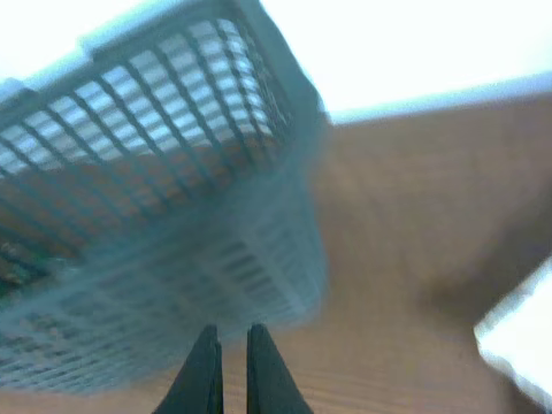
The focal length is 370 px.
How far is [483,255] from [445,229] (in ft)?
0.16

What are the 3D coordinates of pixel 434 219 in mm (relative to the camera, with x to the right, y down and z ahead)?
(187, 14, 466)

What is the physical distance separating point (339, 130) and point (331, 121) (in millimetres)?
27

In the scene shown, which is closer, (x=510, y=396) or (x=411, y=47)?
(x=510, y=396)

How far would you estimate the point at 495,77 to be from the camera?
52.3 centimetres

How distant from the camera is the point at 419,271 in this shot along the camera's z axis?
1.428 ft

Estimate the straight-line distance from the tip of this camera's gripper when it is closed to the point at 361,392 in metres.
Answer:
0.34

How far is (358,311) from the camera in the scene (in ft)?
1.41

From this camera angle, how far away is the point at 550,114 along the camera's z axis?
1.644 ft

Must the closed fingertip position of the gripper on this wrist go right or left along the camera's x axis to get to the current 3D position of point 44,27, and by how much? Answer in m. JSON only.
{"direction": "left", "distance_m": 0.333}

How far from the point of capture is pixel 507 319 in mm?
321

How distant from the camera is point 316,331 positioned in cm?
42.8

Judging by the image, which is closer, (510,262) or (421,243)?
(510,262)

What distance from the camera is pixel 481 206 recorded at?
0.46 m

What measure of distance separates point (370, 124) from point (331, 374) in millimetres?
360

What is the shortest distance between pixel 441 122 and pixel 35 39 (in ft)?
2.02

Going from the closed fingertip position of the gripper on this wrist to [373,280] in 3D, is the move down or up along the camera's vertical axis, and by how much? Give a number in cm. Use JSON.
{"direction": "down", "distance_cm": 5.0}

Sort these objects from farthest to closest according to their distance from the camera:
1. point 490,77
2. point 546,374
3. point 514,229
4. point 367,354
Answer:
point 490,77 → point 514,229 → point 367,354 → point 546,374

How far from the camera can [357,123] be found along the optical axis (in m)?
0.59

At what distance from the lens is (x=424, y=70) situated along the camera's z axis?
0.52 meters

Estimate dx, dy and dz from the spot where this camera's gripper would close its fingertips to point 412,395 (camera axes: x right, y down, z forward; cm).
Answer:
(13.9, 14.5, 27.6)

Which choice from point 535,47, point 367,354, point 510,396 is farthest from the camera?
point 535,47

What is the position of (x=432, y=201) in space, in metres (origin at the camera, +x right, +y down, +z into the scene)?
(0.191, -0.006, 0.479)

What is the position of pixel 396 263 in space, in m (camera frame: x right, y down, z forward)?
(0.137, 0.066, 0.447)

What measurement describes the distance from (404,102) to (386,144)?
7.3cm

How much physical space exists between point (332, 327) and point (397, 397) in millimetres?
90

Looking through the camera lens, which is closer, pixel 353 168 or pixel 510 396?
pixel 510 396
